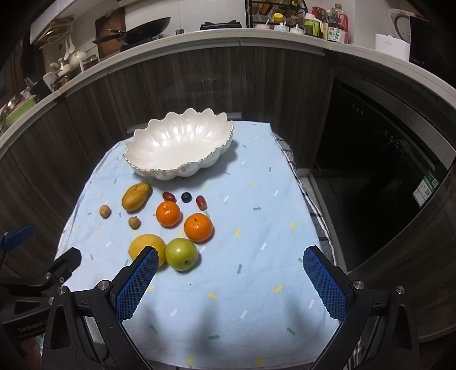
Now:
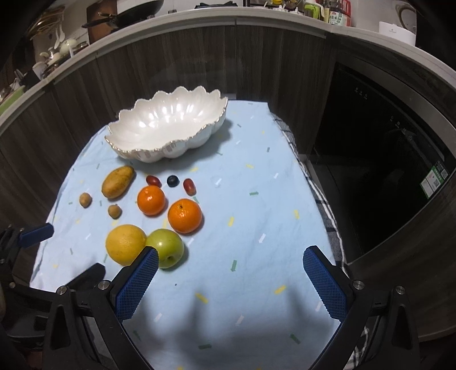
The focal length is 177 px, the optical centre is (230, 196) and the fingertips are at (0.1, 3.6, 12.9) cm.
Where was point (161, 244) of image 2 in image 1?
[179, 250]
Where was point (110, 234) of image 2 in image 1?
[133, 241]
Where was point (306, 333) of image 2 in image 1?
[301, 326]
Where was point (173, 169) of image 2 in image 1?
[186, 186]
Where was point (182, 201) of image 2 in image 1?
[197, 215]
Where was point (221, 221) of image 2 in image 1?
[229, 232]
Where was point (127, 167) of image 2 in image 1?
[144, 184]
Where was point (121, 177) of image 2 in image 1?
[139, 192]
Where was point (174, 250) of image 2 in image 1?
[190, 255]
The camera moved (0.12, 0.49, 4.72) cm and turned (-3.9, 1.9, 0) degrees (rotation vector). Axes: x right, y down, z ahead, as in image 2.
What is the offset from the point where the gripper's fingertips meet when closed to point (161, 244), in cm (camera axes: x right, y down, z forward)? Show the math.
Match in image 1: (179, 250)
Lens distortion: too large to triangulate
Depth by eye ~ 18.3 cm
Right of the camera ~ -7.8 cm
Down from the camera ~ 5.4 cm
Offset = (right, down, depth) - fingertips = (-7.8, 5.4, 18.3) - (0.1, 3.6, 12.9) = (-7.9, 1.8, 5.4) cm
Between the fingers? no
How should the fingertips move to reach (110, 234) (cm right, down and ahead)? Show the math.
Match in image 1: (133, 241)
Lens distortion: too large to triangulate
Depth by eye ~ 18.6 cm
Right of the camera ~ -15.5 cm
Down from the camera ~ 4.9 cm
Offset = (right, down, depth) - fingertips = (-15.5, 4.9, 18.6) - (0.1, 3.6, 12.9) = (-15.6, 1.3, 5.7) cm
Between the fingers? no
